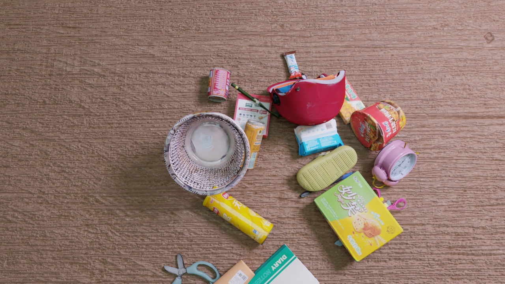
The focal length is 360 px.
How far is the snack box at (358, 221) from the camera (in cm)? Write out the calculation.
Edge pixels: (337, 183), (379, 248)
Actual span ≈ 22.2 cm
Apparent span = √((379 - 337)² + (248 - 183)²) = 77 px
Depth = focal length × actual span / apparent span = 360 × 22.2 / 77 = 103.8 cm
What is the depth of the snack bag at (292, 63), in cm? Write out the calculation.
Edge pixels: (289, 51), (296, 78)
Actual span ≈ 9.1 cm
Apparent span = √((296 - 289)² + (78 - 51)²) = 28 px
Depth = focal length × actual span / apparent span = 360 × 9.1 / 28 = 117.0 cm
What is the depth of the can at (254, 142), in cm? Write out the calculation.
Edge pixels: (260, 121), (248, 168)
Actual span ≈ 14.6 cm
Apparent span = √((260 - 248)² + (168 - 121)²) = 49 px
Depth = focal length × actual span / apparent span = 360 × 14.6 / 49 = 107.3 cm
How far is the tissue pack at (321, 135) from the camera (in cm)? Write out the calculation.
Edge pixels: (298, 151), (342, 142)
Actual span ≈ 14.0 cm
Apparent span = √((342 - 298)² + (151 - 142)²) = 45 px
Depth = focal length × actual span / apparent span = 360 × 14.0 / 45 = 112.0 cm
